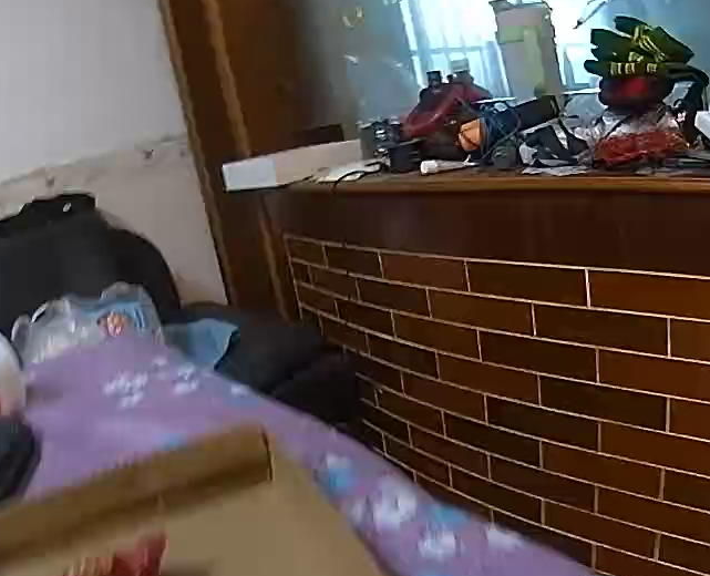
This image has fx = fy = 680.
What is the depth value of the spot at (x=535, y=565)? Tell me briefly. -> Roughly 0.28 metres from the viewpoint.
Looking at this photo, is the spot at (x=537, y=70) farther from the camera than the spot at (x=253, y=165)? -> no
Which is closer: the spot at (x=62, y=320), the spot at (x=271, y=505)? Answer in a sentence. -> Pretty sure it's the spot at (x=271, y=505).
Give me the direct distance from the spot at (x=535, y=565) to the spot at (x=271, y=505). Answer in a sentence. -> That's roughly 0.15 metres.
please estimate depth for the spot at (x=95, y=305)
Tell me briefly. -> Roughly 1.28 metres.
